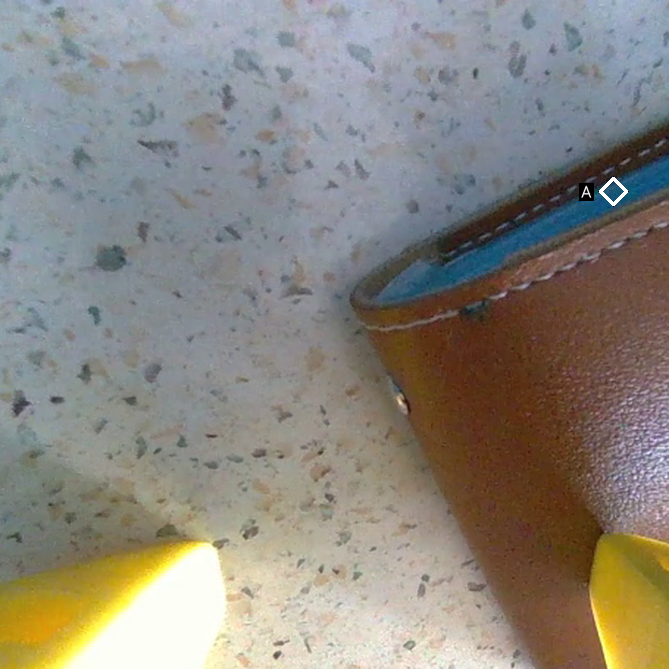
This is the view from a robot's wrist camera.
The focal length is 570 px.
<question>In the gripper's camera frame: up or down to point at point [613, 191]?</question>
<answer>Up</answer>
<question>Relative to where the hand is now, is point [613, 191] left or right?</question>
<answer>Right</answer>
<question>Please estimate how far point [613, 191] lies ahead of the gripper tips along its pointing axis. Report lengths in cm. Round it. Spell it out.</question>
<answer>Two centimetres</answer>
